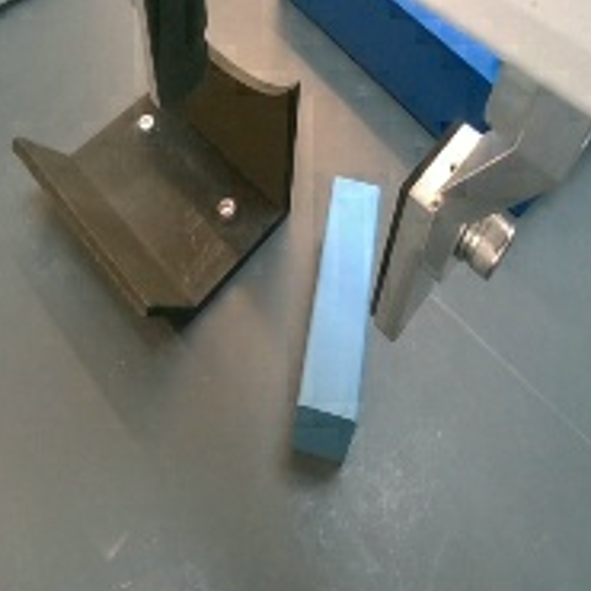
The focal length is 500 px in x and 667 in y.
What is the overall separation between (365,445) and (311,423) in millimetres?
41

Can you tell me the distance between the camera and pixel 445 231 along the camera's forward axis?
4.41 inches

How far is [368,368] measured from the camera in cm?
26.4

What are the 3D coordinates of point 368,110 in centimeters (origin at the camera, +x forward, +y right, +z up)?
(34.5, 5.0, 9.6)

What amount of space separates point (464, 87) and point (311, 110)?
9.8 centimetres

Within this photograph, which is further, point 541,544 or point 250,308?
point 250,308

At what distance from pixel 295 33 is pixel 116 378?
23.8 centimetres

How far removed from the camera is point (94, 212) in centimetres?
26.2

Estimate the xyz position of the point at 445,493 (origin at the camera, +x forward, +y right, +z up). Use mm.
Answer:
(241, 70, -69)

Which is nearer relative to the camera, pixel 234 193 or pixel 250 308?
pixel 250 308

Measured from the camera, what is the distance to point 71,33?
35.9 centimetres

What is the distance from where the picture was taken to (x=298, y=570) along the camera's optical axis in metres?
0.221

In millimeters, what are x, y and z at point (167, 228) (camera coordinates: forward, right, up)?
(283, -74, 29)

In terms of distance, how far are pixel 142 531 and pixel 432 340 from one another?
0.539 feet

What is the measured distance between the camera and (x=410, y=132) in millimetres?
339

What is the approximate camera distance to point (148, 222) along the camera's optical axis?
0.930 feet

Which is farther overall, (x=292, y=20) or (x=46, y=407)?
(x=292, y=20)

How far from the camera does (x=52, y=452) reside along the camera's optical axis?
232 mm

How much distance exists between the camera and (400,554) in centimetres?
22.8

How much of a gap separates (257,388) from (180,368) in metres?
0.040

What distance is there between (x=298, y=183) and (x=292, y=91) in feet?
0.247

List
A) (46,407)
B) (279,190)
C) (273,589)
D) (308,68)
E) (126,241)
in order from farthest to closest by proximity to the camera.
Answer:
(308,68)
(279,190)
(126,241)
(46,407)
(273,589)

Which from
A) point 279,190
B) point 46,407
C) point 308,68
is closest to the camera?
point 46,407
